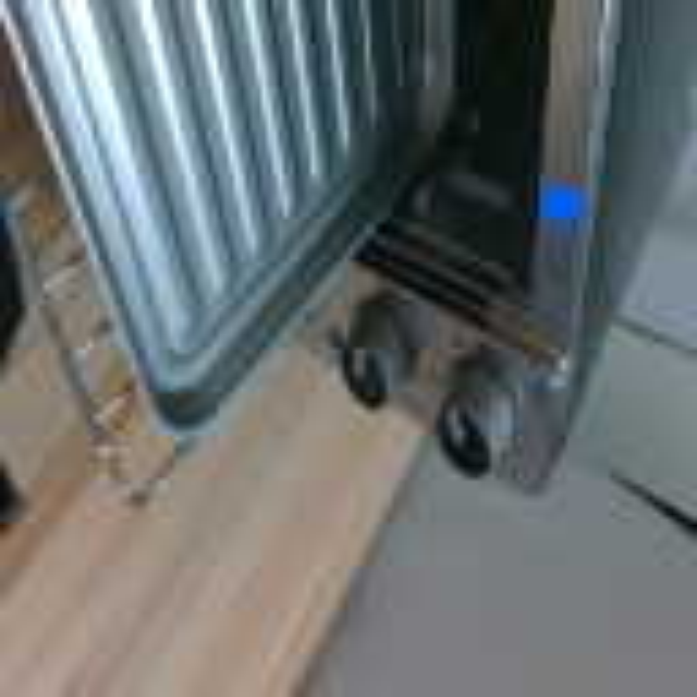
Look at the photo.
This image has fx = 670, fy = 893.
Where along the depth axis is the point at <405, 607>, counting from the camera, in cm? Roughly 65.8 centimetres from the viewpoint.
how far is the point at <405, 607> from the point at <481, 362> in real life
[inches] About 15.0 inches, straight-line.
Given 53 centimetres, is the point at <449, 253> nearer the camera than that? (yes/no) Yes
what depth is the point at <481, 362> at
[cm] It's about 32.5 centimetres away.
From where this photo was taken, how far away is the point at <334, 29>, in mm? About 299 millimetres from the camera.
